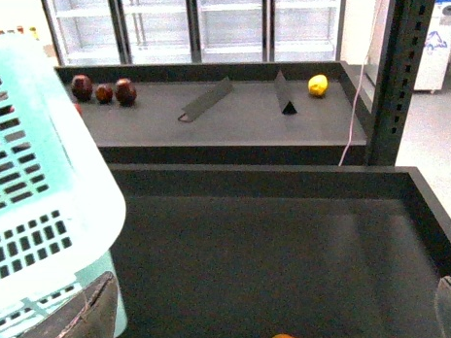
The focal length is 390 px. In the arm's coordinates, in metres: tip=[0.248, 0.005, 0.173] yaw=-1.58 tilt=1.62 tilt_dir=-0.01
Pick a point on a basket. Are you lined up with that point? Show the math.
Basket: pixel (28, 206)
Spot straight below the gripper: below the image
Offset right in the image ~ -0.271 m
Offset up in the image ~ 0.325 m
Image right, in the arm's axes = (cos(yaw), sin(yaw)) = (cos(-1.58), sin(-1.58)) = (-0.009, -1.000)
Image up, in the arm's axes = (-sin(yaw), cos(yaw)) = (1.000, -0.009)
Move = offset right * image right + offset up * image up = -0.271 * (-0.009, -1.000) + 0.325 * (1.000, -0.009) = (0.327, 0.268) m
New position = tip + move = (0.248, 0.005) + (0.327, 0.268) = (0.575, 0.273) m
Length of the move = sqrt(0.327**2 + 0.268**2) = 0.423 m
Lined up (within 0.02 m)? 0.423 >= 0.02, so no
